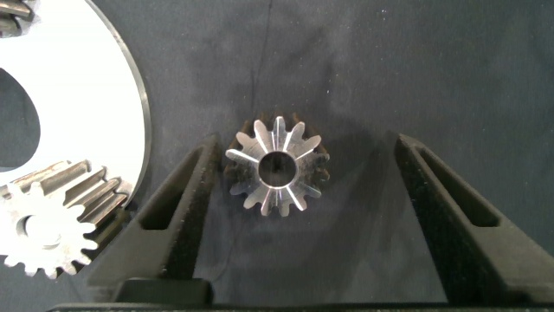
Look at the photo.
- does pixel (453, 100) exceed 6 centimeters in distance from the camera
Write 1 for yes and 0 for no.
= 1
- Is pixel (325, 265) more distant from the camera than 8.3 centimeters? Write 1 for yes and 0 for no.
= 1
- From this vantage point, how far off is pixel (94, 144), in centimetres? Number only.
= 12.1
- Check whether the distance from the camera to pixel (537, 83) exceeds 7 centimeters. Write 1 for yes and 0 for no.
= 1
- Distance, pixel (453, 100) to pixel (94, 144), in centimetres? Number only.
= 16.3
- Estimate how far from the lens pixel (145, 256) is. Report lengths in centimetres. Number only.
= 6.9
